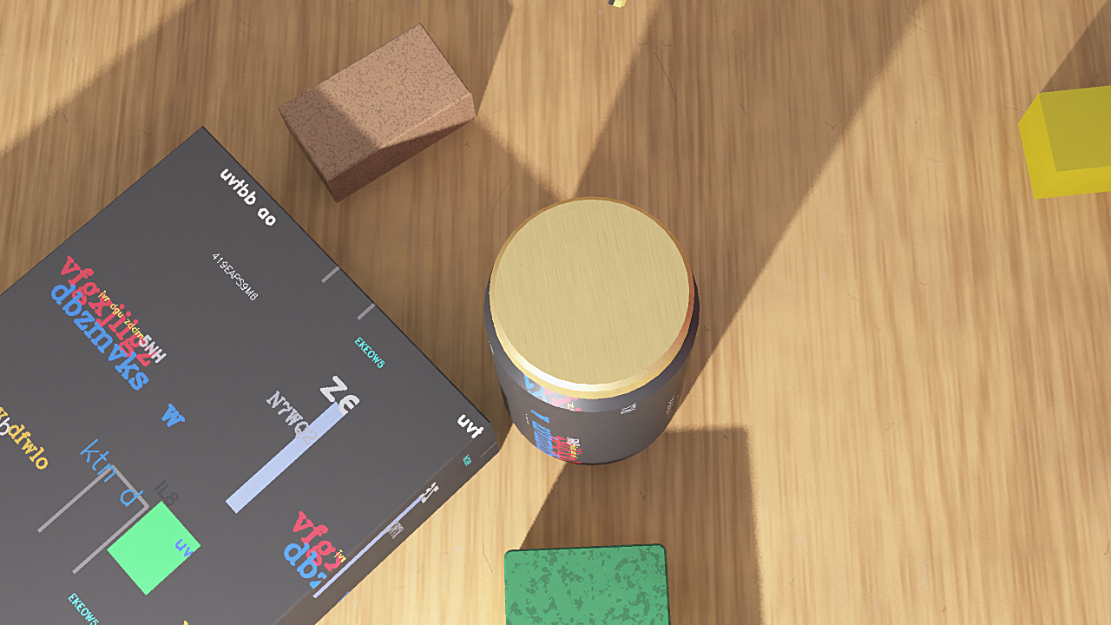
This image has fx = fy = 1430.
<question>depth from camera for the box seen at <378, 112>
Tell me briefly.</question>
<answer>The depth is 64.5 cm.</answer>
<question>depth from camera for the jar seen at <591, 328>
Tell me briefly.</question>
<answer>The depth is 51.0 cm.</answer>
<question>depth from camera for the point at <1072, 133>
Tell me briefly.</question>
<answer>The depth is 62.9 cm.</answer>
<question>depth from camera for the point at <113, 174>
Tell me briefly.</question>
<answer>The depth is 66.9 cm.</answer>
<question>depth from camera for the point at <122, 546>
Tell me briefly.</question>
<answer>The depth is 56.0 cm.</answer>
<question>depth from camera for the point at <897, 138>
Tell me briefly.</question>
<answer>The depth is 66.5 cm.</answer>
